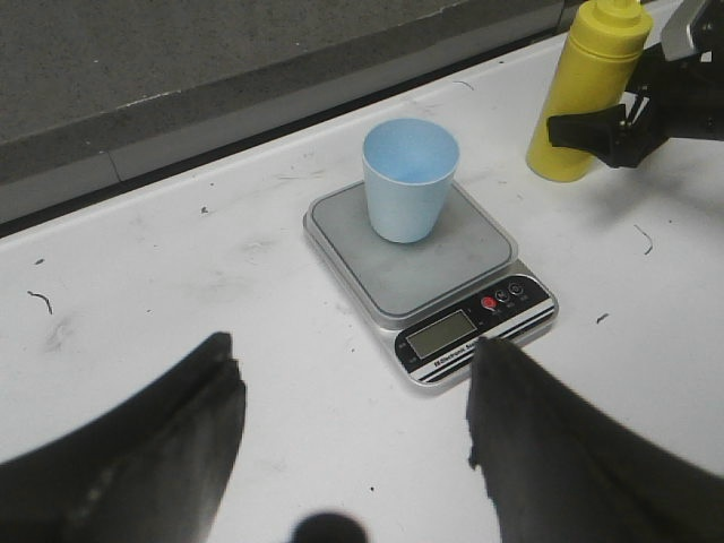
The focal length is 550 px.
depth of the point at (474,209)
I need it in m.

approx. 0.497 m

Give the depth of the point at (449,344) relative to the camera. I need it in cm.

approx. 42.7 cm

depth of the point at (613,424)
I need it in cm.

approx. 8.0 cm

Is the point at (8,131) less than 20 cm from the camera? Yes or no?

no

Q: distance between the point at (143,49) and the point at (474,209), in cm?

approx. 35.3 cm

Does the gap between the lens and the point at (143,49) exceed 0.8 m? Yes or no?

no

